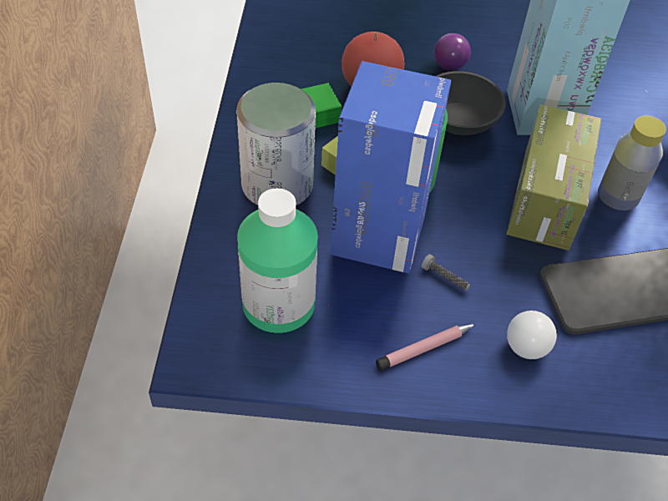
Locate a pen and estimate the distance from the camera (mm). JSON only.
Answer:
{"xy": [421, 346], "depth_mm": 752}

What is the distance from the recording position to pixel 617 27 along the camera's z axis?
0.83 metres

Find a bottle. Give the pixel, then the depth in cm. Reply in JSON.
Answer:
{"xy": [633, 164], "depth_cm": 82.6}

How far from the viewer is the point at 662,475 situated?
52.85 inches

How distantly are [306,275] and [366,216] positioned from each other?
3.51 inches

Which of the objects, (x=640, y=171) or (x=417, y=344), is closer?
(x=417, y=344)

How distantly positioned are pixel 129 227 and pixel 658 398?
3.650 ft

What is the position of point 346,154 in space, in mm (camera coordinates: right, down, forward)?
(10, -81, 712)

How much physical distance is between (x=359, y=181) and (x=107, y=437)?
2.637ft

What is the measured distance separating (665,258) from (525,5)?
1.389ft

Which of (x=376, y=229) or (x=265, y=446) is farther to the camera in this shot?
(x=265, y=446)

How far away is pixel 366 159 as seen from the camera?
2.330 ft

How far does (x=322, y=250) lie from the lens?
0.83 m

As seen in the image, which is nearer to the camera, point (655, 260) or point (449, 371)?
point (449, 371)

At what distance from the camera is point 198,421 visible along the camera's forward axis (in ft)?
4.48

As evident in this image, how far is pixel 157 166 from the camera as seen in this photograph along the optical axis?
170.9 cm

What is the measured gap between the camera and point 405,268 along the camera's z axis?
31.85 inches

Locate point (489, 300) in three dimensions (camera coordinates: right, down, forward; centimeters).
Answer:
(14.8, 4.7, 79.9)

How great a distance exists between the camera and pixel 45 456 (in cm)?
127.0
